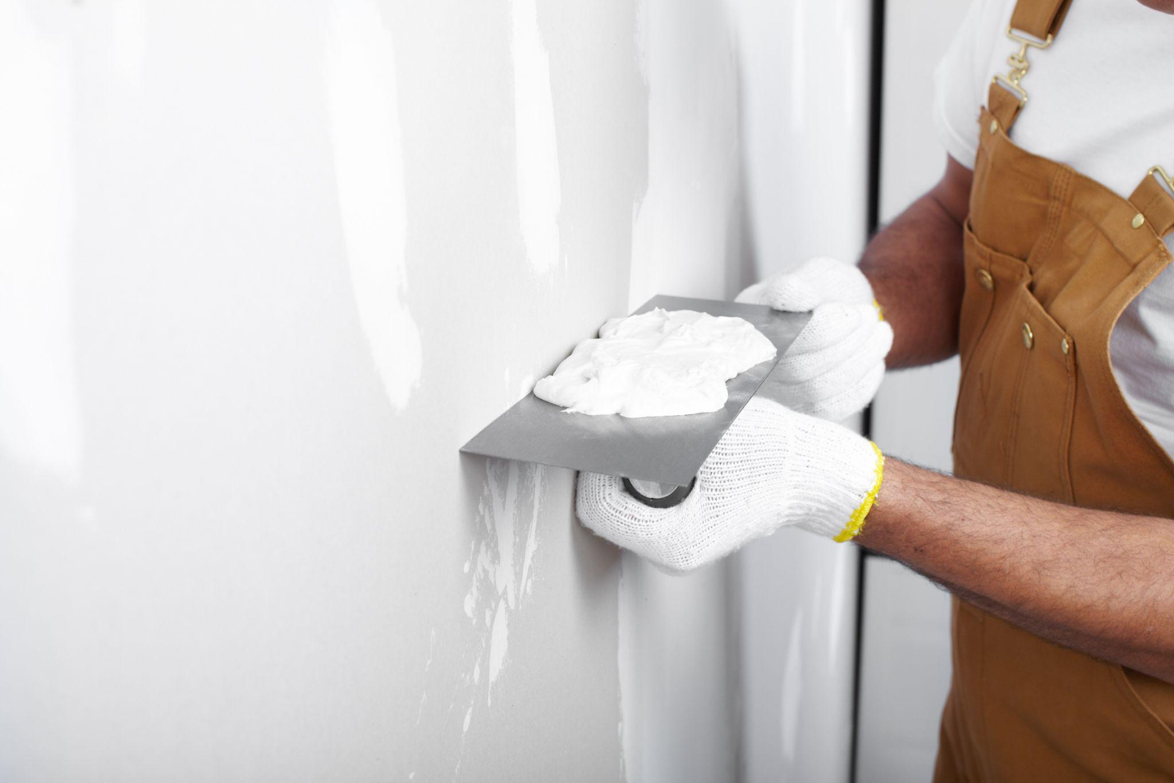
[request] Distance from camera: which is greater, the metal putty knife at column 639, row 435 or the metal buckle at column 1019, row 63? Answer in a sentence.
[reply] Out of the metal putty knife at column 639, row 435 and the metal buckle at column 1019, row 63, the one further from the camera is the metal buckle.
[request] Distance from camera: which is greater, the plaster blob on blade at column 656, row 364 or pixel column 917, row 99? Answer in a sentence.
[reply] Out of the plaster blob on blade at column 656, row 364 and pixel column 917, row 99, the one further from the camera is pixel column 917, row 99.
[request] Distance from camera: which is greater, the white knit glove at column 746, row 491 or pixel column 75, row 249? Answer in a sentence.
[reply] Out of the white knit glove at column 746, row 491 and pixel column 75, row 249, the one further from the camera is the white knit glove at column 746, row 491.
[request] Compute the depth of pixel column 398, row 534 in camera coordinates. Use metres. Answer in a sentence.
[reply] The range from the camera to pixel column 398, row 534 is 0.563 m.
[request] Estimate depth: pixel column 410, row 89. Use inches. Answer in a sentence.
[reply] Along the camera's viewing axis, pixel column 410, row 89 is 21.5 in out.
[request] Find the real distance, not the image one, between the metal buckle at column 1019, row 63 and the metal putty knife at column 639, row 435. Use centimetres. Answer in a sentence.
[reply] The distance from the metal buckle at column 1019, row 63 to the metal putty knife at column 639, row 435 is 43.8 cm.
